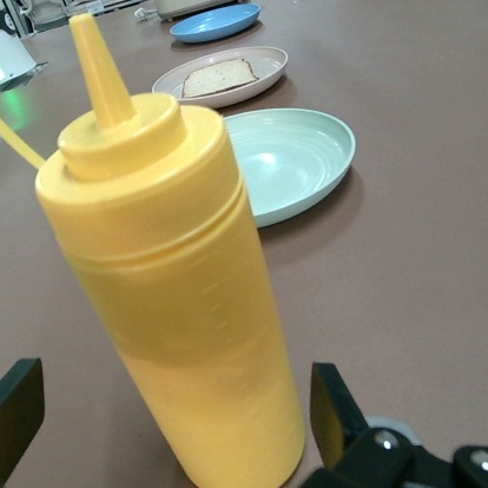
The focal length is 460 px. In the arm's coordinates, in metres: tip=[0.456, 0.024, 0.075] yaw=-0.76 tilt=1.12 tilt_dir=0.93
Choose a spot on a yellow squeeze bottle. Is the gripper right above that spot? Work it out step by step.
Yellow squeeze bottle: pixel (173, 276)
Going straight down, the gripper lands at: (181, 373)
Offset right in the image: about 0.015 m
Offset up in the image: about -0.010 m (measured in the arm's xy plane; from this camera angle, the point appears above the landing spot)
Image right, in the arm's axes = (cos(yaw), sin(yaw)) = (cos(-0.76), sin(-0.76)) = (0.725, -0.689)
Image up, in the arm's axes = (-sin(yaw), cos(yaw)) = (0.689, 0.725)
Move = offset right * image right + offset up * image up = 0.015 * (0.725, -0.689) + (-0.010) * (0.689, 0.725) = (0.004, -0.018) m
New position = tip + move = (0.456, 0.024) + (0.004, -0.018) = (0.460, 0.006) m
Distance to move = sqrt(0.004^2 + (-0.018)^2) = 0.018 m
Lined up (within 0.02 m)? 0.018 < 0.02, so yes
